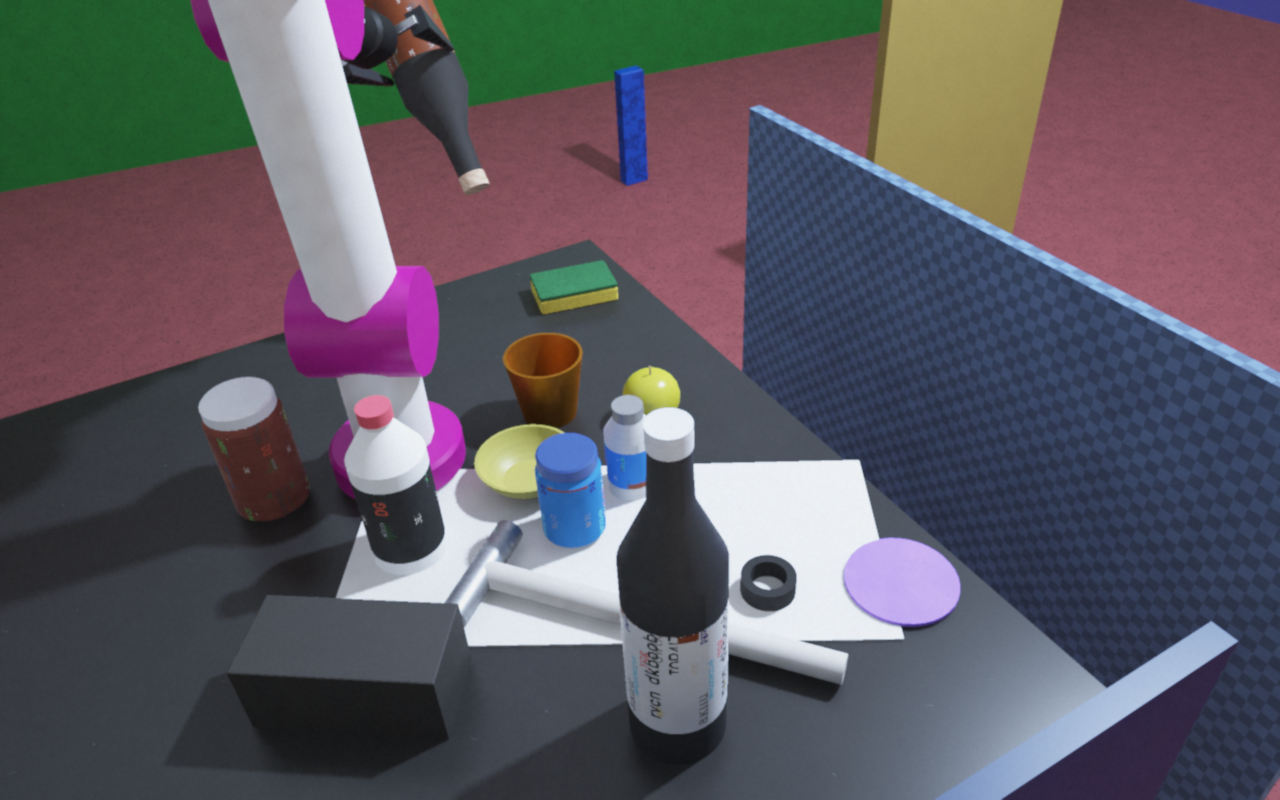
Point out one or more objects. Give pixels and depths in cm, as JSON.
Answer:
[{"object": "coaster", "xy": [901, 582], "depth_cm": 84.7}, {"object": "hammer", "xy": [607, 609], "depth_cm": 81.6}]

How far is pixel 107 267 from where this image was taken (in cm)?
307.5

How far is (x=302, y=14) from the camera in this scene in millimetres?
684

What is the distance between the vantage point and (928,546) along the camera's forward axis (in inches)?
34.98

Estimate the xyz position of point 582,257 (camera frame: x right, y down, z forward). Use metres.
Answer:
(-0.080, -0.199, 1.345)

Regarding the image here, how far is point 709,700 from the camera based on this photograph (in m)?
0.69

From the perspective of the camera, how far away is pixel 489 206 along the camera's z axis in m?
3.31

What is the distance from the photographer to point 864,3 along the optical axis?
4.50 metres

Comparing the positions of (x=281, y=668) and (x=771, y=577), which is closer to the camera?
(x=281, y=668)

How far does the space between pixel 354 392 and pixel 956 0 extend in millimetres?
1858

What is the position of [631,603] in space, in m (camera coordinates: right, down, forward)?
(-0.006, 0.134, 0.631)

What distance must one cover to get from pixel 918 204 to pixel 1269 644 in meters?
0.60

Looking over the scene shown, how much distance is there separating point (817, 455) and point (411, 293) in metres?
0.44

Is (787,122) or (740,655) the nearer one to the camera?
(740,655)

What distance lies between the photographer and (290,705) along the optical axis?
74.1cm

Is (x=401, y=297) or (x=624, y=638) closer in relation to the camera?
(x=624, y=638)

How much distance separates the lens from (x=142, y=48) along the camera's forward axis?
348.4cm

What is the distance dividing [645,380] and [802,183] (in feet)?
1.67
